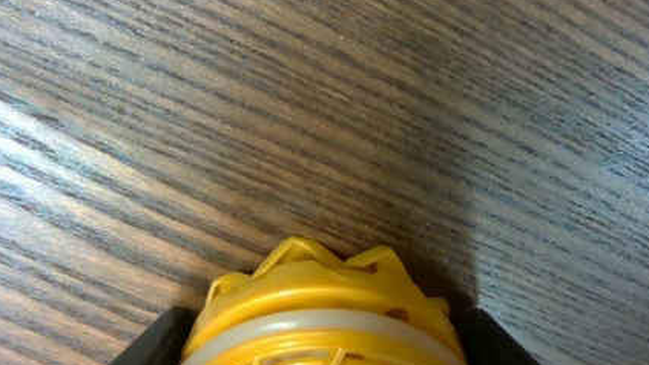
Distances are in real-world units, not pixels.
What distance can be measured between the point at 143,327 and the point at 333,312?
0.045 m

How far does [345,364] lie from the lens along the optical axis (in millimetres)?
72

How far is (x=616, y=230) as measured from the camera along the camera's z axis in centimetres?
8.9

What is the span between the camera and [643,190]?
85 millimetres

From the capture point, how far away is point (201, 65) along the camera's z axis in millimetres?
75

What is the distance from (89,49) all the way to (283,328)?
50mm

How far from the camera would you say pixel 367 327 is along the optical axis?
0.235ft

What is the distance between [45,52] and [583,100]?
8.3cm

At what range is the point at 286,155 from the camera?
0.268ft

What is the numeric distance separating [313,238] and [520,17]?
0.160ft

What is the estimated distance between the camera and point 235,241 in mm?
89

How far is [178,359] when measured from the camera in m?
0.084

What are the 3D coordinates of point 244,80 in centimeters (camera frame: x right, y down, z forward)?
(-1.2, -1.6, 7.6)

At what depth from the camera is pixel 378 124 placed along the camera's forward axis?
0.079 meters

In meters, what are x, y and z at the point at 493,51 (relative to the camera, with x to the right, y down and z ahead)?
(0.025, -0.020, 0.074)

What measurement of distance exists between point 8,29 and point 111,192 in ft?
0.095

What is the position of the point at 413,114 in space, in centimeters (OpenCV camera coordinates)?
(1.4, -1.1, 7.8)
